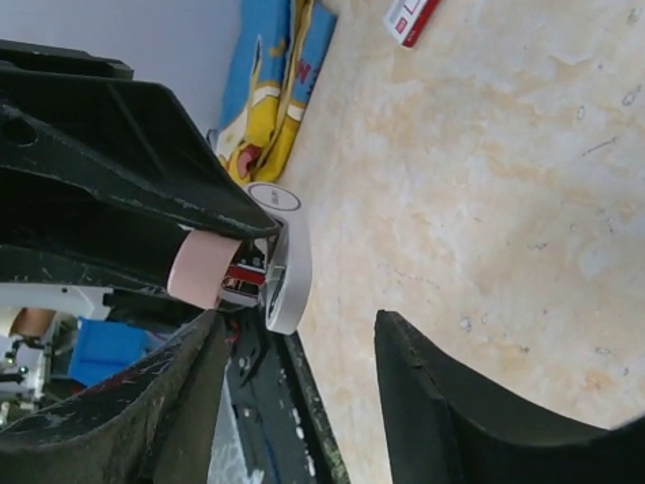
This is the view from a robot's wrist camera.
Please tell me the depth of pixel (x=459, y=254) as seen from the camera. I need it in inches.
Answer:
Close to 12.8 inches.
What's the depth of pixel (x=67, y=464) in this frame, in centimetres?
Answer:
Somewhere near 4.7 centimetres.
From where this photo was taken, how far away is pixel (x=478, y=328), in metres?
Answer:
Its depth is about 0.304 metres.
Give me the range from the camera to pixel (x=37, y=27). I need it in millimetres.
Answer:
Estimated at 649 millimetres.
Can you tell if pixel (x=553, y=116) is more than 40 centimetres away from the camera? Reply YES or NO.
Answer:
NO
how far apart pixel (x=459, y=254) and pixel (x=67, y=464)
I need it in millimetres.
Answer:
approx 297 millimetres
